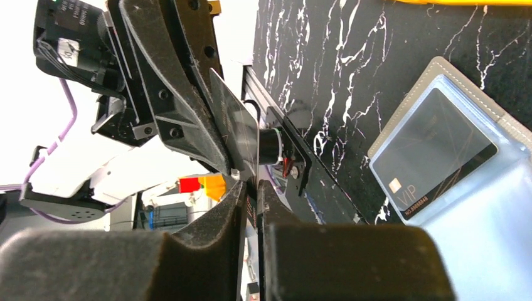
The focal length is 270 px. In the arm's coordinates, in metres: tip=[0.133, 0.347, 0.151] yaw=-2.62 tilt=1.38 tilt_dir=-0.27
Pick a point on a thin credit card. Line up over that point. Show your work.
Thin credit card: pixel (440, 144)
Where the gripper would land: (426, 173)
Gap right in the image ≈ 0.009 m
Gap up in the image ≈ 0.020 m
Image right, in the arm's axes = (cos(yaw), sin(yaw)) = (cos(-2.62), sin(-2.62)) = (-0.867, -0.498)
Image up, in the arm's axes = (-sin(yaw), cos(yaw)) = (0.498, -0.867)
Move = gap right · image right + gap up · image up = 0.009 · (-0.867, -0.498) + 0.020 · (0.498, -0.867) = (0.002, -0.022) m
New position = tip + move = (0.133, 0.347) + (0.002, -0.022) = (0.135, 0.325) m
Distance to move = √(0.002² + (-0.022)²) = 0.022 m
Lined up to begin with (within 0.02 m)? 0.022 ≥ 0.02, so no
